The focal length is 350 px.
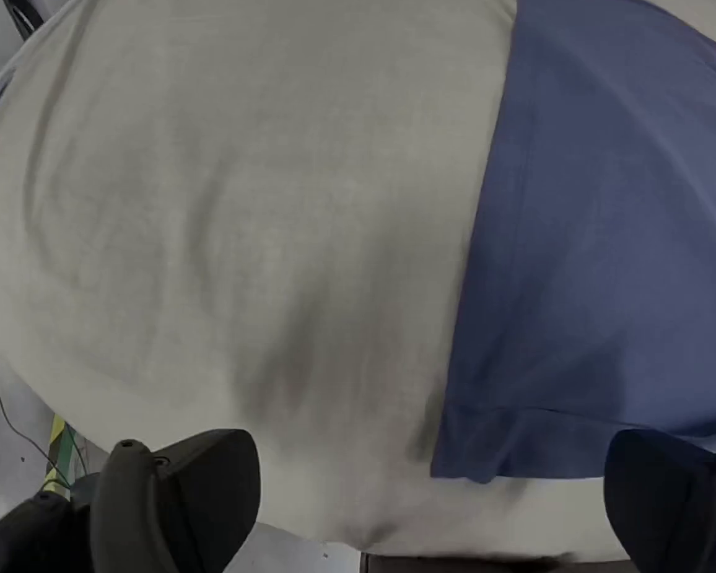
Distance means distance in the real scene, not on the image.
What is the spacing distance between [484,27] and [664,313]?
237 millimetres

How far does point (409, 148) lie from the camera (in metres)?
0.169

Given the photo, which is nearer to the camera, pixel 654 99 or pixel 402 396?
pixel 402 396

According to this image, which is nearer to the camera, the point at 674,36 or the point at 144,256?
the point at 144,256

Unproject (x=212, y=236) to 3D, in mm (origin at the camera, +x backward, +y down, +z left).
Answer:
(-163, -23, 71)

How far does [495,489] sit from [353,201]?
0.473 feet

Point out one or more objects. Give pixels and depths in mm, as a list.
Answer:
- shirt [670,206]: 144 mm

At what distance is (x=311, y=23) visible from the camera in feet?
0.728

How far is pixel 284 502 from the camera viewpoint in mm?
132

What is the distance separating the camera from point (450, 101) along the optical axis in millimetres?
179

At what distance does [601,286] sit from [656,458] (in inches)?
4.07

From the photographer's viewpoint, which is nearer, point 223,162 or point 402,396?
point 402,396

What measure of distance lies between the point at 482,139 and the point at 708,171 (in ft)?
0.561

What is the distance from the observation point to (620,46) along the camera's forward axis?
196 mm

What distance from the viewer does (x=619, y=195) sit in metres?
0.150

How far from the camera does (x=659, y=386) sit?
122mm

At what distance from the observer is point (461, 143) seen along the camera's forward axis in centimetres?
16.7

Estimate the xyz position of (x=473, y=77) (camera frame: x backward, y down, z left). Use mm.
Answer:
(-186, -131, -67)
